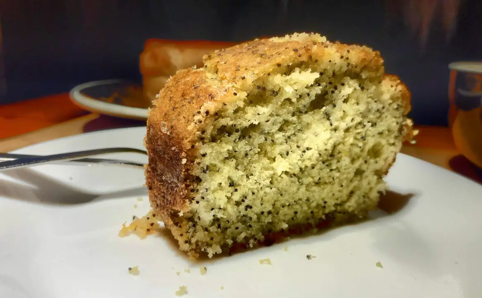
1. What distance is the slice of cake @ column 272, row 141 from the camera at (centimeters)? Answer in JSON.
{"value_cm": 16.1}
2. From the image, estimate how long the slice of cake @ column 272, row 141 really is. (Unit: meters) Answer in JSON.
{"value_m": 0.100}
